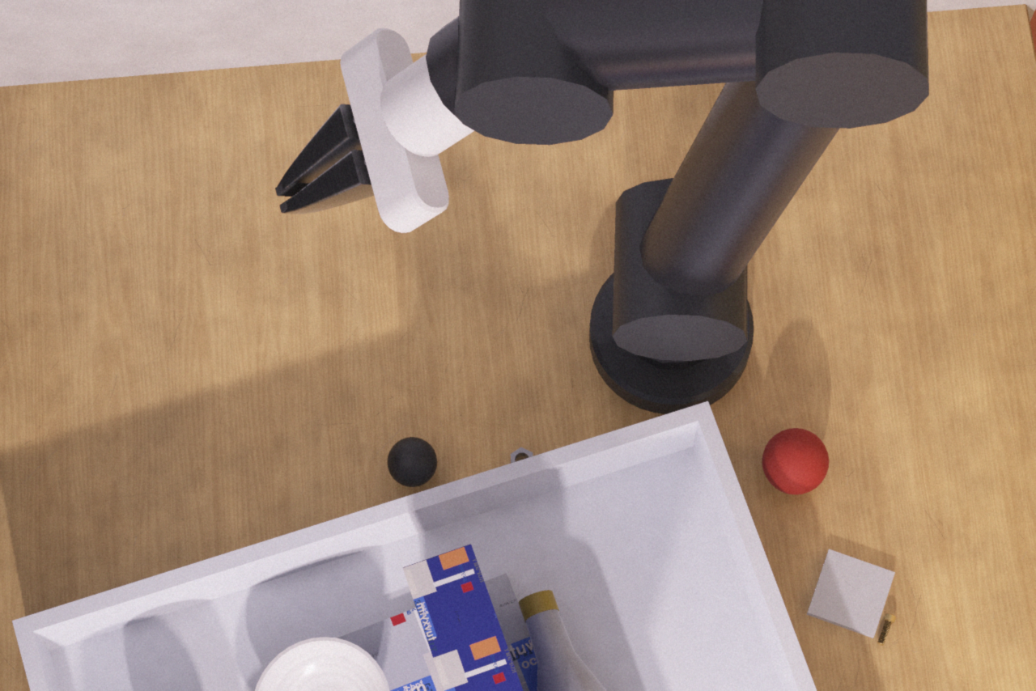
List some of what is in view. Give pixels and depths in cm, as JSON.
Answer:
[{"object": "tile", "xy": [851, 593], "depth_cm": 202.0}]

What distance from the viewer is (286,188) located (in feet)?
6.02

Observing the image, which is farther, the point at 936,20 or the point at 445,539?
the point at 936,20

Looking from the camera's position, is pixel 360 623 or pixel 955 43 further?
pixel 955 43

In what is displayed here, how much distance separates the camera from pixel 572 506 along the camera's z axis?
2.05 meters

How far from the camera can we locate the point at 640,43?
1.57 meters

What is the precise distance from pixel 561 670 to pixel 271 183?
530 millimetres

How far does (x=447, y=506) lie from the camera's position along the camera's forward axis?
1997mm

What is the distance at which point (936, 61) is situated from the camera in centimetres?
219.8

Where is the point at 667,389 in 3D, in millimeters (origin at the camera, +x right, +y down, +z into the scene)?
(128, 38, 2053)

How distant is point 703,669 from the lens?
6.571 feet

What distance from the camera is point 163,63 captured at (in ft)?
7.15

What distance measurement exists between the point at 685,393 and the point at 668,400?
1.6 cm

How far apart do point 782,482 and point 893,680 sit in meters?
0.19

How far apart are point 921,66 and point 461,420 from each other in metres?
0.71

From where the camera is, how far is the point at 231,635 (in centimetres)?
201.4

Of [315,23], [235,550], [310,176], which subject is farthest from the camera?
[315,23]

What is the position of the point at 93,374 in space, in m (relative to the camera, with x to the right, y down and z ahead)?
(-0.372, 0.025, 2.098)
